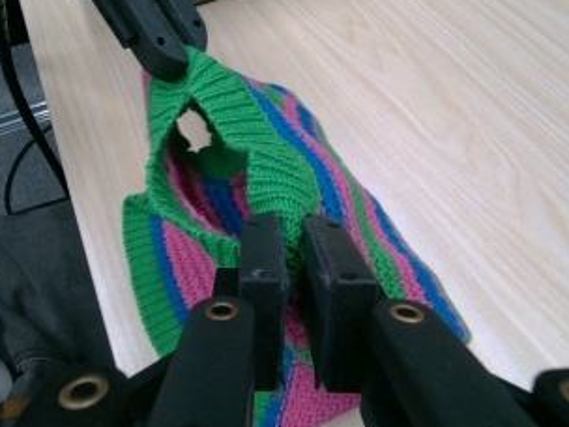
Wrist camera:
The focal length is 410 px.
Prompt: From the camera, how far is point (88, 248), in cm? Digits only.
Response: 22.5

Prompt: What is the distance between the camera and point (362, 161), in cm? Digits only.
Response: 26.2

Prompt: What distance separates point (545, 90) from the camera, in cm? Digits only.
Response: 29.4

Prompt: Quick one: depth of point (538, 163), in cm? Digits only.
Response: 26.2

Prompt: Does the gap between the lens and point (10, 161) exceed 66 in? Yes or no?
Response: no

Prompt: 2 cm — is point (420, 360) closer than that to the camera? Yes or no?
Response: no

